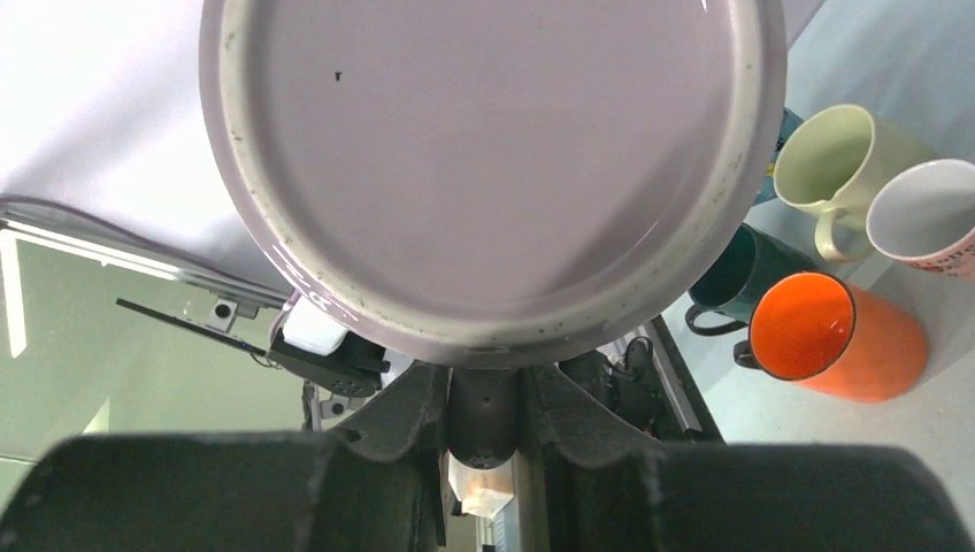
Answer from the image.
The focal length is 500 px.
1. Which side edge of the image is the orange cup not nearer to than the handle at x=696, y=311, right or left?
Left
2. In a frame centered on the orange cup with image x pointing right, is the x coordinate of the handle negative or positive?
Negative
